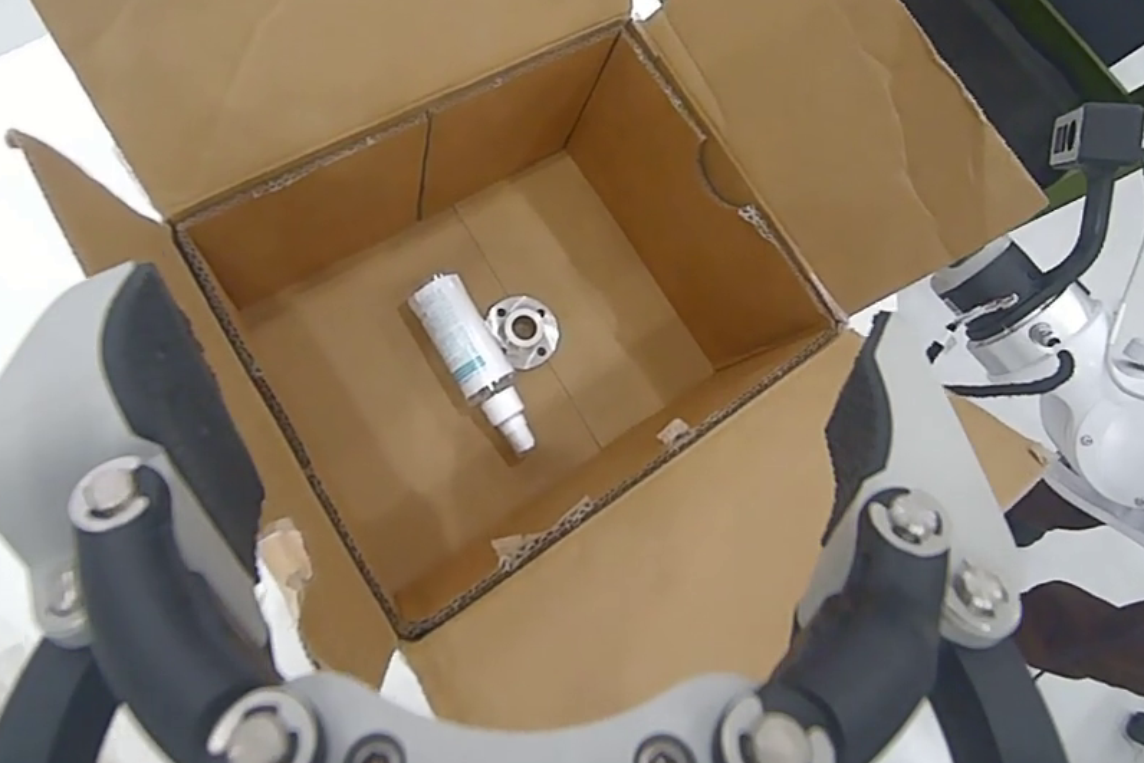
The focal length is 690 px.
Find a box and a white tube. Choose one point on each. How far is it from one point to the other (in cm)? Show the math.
Box: pixel (371, 81), depth: about 37.7 cm
White tube: pixel (441, 302), depth: about 48.6 cm
Gap across the image: about 12.7 cm
Depth gap = 48.6 - 37.7 = 10.9 cm
Distance = sqrt(gap across the image^2 + depth gap^2) = sqrt(12.7^2 + 10.9^2) = 16.7 cm
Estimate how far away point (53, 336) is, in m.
0.092
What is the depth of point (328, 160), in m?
0.389
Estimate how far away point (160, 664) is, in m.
0.064
